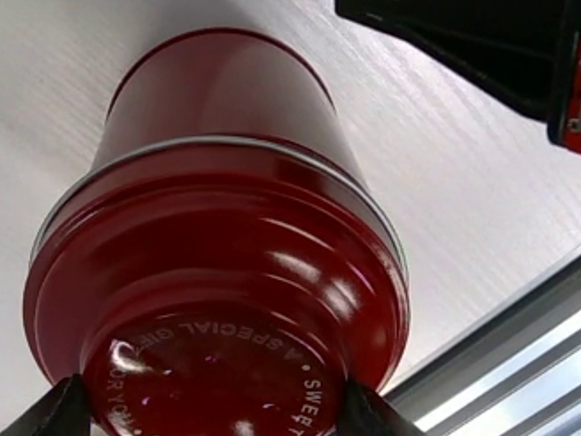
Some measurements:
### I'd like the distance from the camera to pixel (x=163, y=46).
approx. 24 centimeters

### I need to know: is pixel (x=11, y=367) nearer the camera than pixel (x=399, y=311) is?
no

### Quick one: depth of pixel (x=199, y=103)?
approx. 17 centimeters

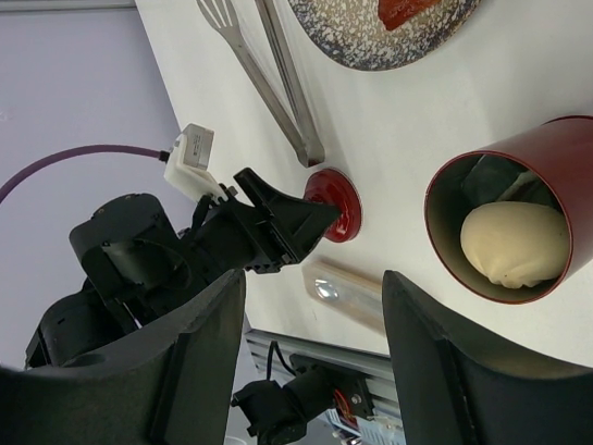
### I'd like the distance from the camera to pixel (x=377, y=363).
approx. 53 centimeters

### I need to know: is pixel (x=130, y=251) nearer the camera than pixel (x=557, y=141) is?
no

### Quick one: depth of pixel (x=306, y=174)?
approx. 53 centimeters

